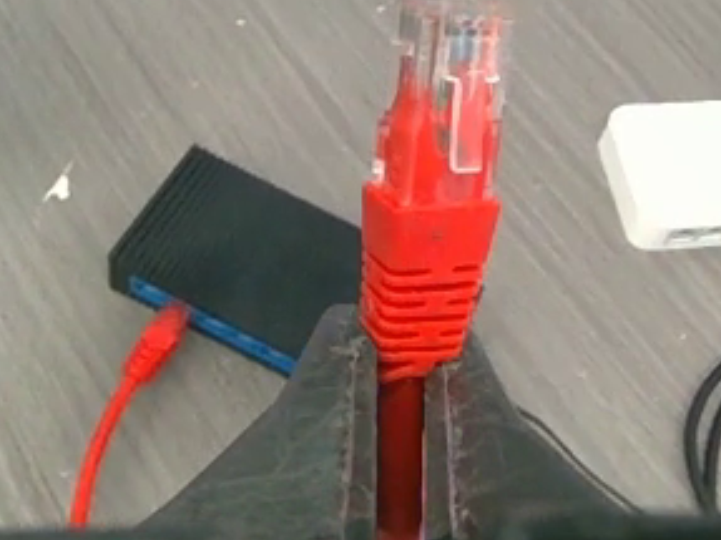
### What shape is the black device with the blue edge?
A flat rectangular box

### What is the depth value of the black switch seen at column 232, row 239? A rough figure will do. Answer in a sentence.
Measured from the camera, the black switch seen at column 232, row 239 is 450 mm away.

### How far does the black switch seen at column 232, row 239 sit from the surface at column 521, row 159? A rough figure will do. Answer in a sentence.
A string stretched from the surface at column 521, row 159 to the black switch seen at column 232, row 239 would measure 153 mm.

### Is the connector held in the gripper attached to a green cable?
No, the cable held in the gripper is red.

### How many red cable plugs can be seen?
Two

